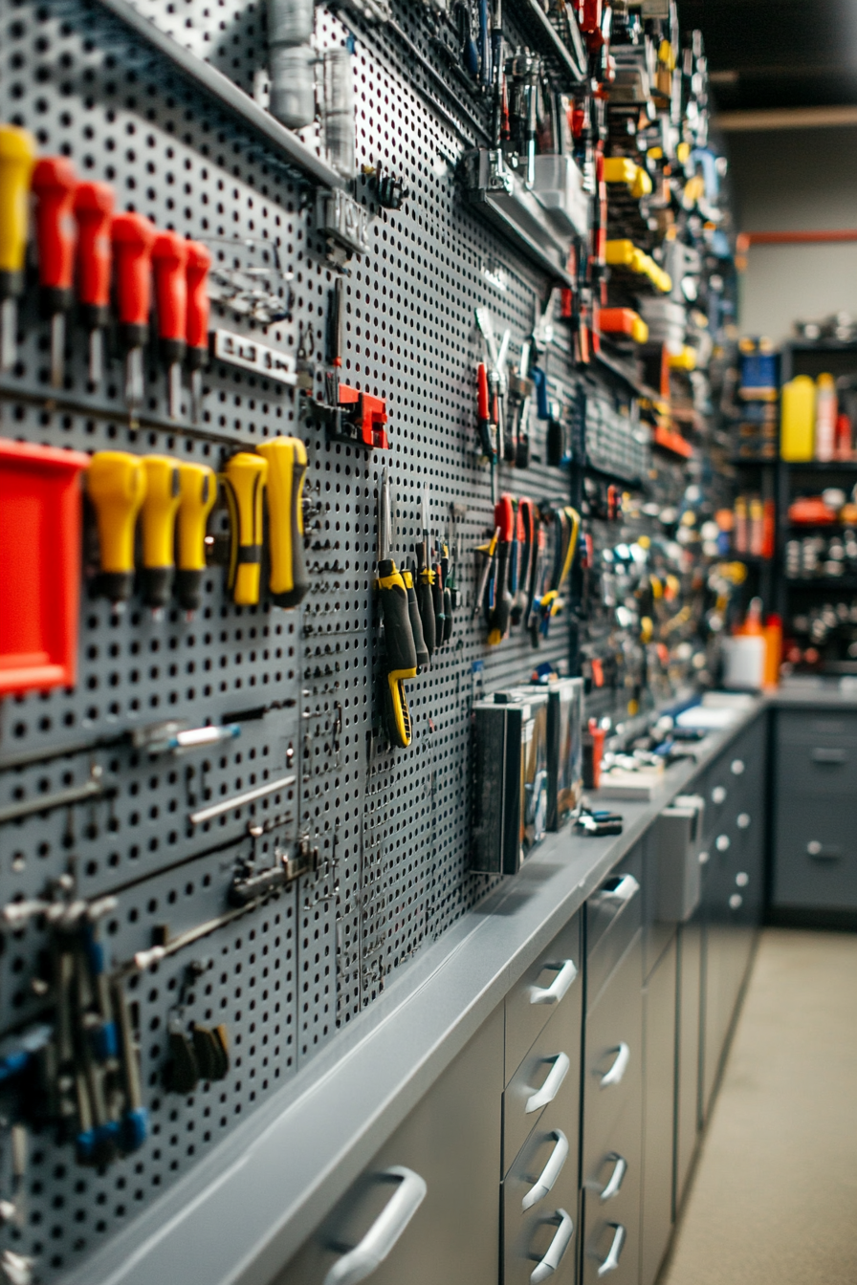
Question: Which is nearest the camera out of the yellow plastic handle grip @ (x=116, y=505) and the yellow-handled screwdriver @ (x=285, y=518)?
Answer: the yellow plastic handle grip

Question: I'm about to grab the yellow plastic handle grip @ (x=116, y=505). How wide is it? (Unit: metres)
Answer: around 0.036 metres

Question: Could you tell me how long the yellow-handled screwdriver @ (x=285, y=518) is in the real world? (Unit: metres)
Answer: around 0.147 metres

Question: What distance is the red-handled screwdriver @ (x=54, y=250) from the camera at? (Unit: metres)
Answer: around 1.269 metres

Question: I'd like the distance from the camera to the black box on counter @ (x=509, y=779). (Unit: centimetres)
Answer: around 218.5 centimetres

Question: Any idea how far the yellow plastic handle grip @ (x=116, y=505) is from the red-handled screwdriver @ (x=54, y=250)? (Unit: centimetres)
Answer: around 19.1 centimetres

